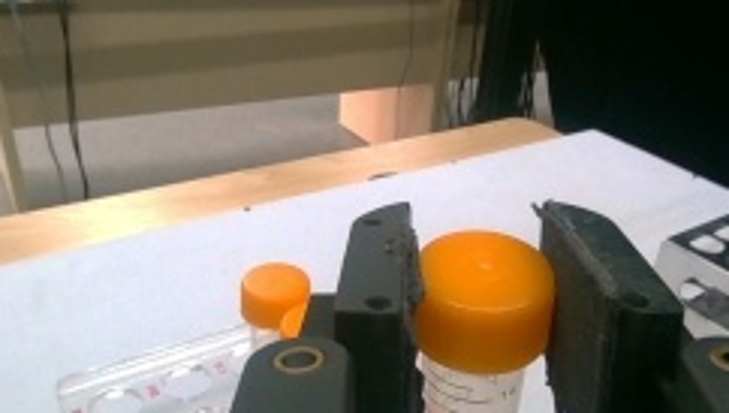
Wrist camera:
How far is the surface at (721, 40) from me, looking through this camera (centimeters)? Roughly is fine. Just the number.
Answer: 114
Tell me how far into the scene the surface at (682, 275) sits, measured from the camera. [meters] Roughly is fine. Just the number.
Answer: 0.33
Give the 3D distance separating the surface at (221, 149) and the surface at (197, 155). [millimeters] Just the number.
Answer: 96
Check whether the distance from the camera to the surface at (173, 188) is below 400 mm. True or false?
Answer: false
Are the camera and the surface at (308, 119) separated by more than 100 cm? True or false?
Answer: true
